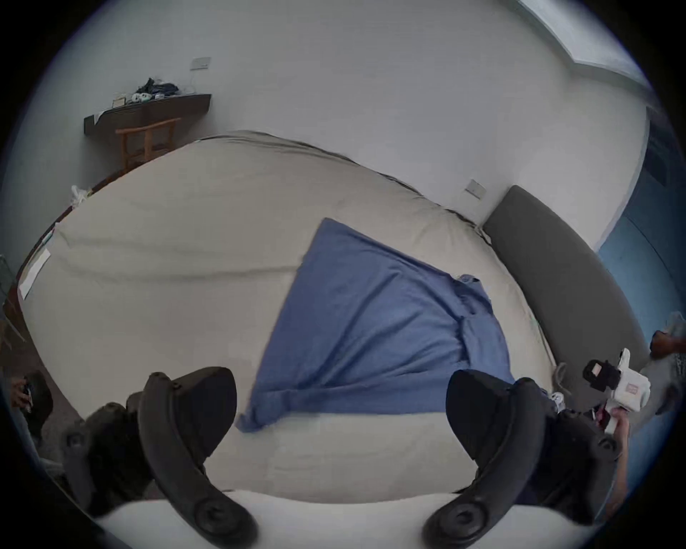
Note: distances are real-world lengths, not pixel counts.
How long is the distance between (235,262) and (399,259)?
42.1 cm

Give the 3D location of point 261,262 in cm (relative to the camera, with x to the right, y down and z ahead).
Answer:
(-15.8, -2.4, 36.9)

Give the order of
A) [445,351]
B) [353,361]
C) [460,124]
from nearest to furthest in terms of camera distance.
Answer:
1. [353,361]
2. [445,351]
3. [460,124]

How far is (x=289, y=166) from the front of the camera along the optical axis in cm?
76.9

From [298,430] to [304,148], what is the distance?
1.288 meters

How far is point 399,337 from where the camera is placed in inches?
14.55

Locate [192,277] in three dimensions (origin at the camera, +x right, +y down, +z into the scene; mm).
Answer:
(-258, 5, 286)

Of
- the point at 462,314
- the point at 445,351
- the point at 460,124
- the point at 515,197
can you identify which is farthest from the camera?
the point at 515,197

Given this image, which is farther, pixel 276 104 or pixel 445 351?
pixel 276 104

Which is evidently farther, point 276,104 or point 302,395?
point 276,104

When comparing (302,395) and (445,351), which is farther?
(445,351)

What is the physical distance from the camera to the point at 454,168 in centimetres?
113.1

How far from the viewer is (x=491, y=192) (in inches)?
46.96

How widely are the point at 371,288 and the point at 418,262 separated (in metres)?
0.225

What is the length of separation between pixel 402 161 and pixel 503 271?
938 millimetres

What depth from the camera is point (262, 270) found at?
1.176ft

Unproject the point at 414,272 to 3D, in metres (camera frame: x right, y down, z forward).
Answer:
(0.194, -0.006, 0.534)

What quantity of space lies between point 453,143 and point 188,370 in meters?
1.574

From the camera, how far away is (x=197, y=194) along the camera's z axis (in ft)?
1.433

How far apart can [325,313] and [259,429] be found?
0.701 feet

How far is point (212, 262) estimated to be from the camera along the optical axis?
32.4 cm

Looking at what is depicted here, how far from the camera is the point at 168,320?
22.3cm

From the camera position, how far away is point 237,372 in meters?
0.227
